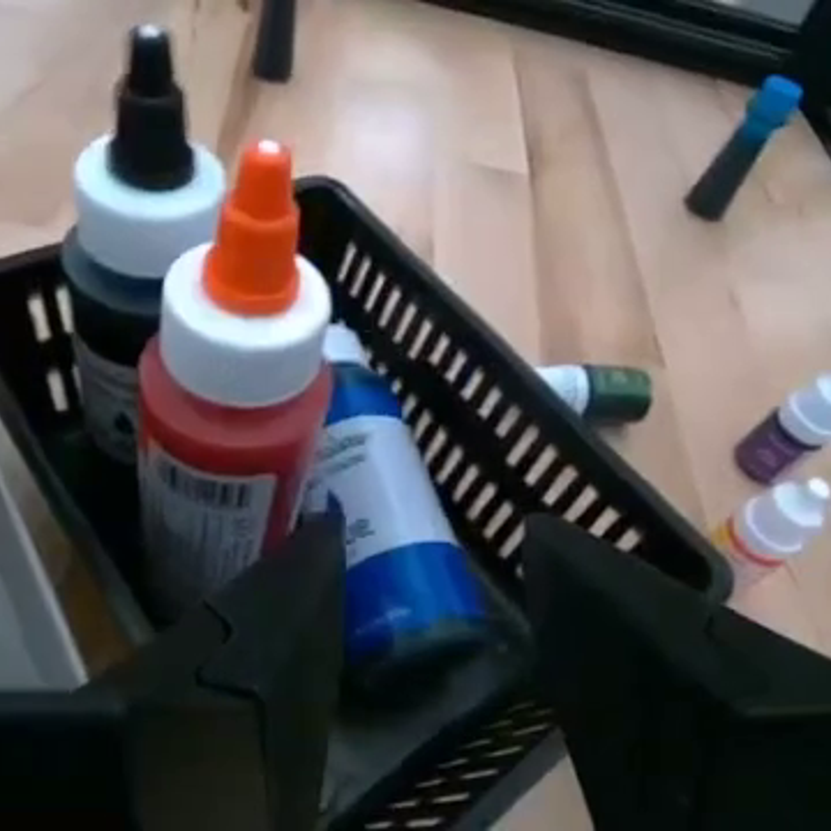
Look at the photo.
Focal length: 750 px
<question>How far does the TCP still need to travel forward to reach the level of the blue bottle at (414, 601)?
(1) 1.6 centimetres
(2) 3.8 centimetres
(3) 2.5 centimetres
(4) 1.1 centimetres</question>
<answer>(2) 3.8 centimetres</answer>
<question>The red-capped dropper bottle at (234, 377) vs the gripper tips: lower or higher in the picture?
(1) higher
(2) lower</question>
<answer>(1) higher</answer>
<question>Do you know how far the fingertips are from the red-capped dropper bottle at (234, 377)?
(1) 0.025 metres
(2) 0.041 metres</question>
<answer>(2) 0.041 metres</answer>
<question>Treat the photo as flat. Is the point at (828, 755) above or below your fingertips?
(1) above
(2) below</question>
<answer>(2) below</answer>
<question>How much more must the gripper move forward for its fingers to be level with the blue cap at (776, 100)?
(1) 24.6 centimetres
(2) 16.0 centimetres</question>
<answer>(1) 24.6 centimetres</answer>
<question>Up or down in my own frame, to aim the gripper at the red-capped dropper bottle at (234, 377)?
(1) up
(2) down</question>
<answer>(1) up</answer>
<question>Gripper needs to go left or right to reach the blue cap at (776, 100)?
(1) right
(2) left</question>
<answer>(1) right</answer>
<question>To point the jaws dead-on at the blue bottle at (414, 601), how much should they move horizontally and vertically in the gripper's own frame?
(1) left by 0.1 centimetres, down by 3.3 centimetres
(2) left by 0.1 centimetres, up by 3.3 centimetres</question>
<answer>(1) left by 0.1 centimetres, down by 3.3 centimetres</answer>
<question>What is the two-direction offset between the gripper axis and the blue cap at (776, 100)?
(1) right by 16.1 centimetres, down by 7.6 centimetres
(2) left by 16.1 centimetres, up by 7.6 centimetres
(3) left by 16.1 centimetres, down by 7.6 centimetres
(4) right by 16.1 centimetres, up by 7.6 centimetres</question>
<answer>(4) right by 16.1 centimetres, up by 7.6 centimetres</answer>
